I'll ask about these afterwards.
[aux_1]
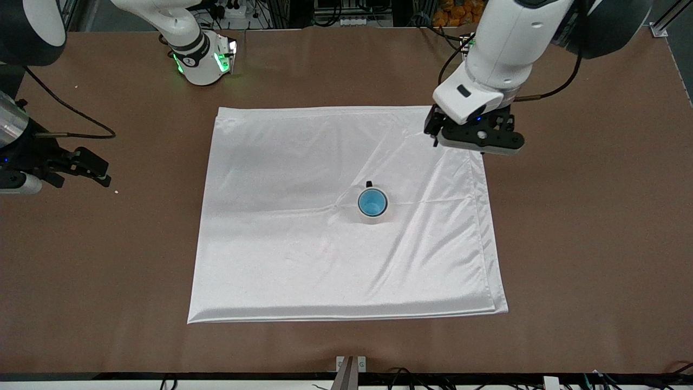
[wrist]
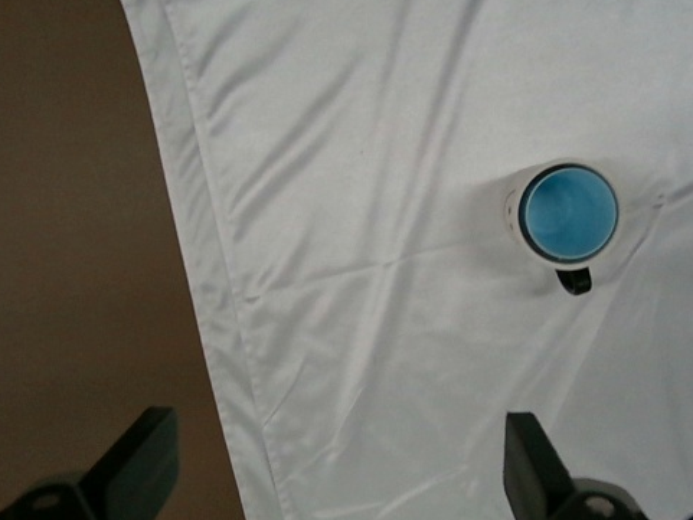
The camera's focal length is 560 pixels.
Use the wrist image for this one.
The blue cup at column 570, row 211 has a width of 3.7 inches.
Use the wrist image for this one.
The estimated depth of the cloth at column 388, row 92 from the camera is 21.8 inches.
